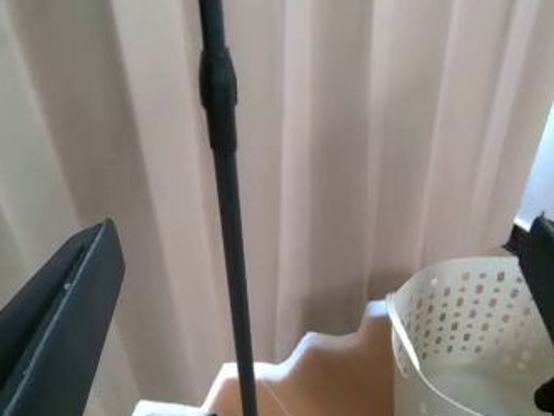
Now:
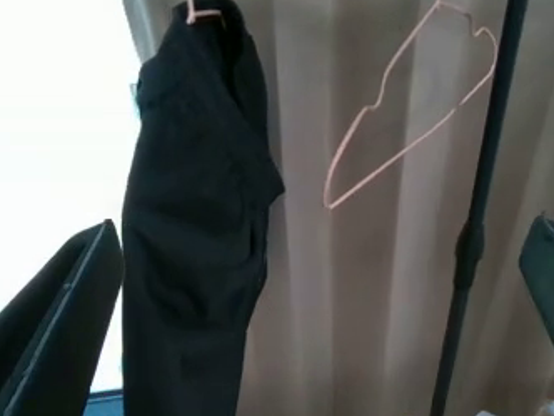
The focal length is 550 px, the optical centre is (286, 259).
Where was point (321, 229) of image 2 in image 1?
[29, 131]
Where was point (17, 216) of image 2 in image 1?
out of view
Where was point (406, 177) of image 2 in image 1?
[125, 30]
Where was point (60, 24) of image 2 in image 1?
out of view
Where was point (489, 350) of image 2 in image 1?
[297, 257]
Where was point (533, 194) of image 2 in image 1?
[300, 47]
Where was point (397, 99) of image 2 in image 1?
out of view
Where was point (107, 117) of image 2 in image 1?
out of view
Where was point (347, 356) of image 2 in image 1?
[130, 305]
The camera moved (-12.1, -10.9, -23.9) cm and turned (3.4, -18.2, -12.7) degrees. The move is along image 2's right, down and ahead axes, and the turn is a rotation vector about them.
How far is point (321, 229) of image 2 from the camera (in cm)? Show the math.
Same point in image 1: (29, 131)
Lens distortion: small
Corrected for the turn = (29, 131) rotated by (-3.4, 18.2, 12.7) degrees = (247, 144)
Parallax in y = 144 - 229 = -85 px
Pixels from centre = 144 - 259 = -115 px
Depth = (focal length * move down - pixels from centre * move ahead) / parallax = (550 * (-10.9) - (-115) * (-23.9)) / (-85) = (-5995 - 2748.5) / (-85) = -8743.5 / (-85) = 102.9 cm
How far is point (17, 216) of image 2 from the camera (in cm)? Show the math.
Same point in image 1: out of view, so can't triangulate
Depth by eye: about 113.0 cm
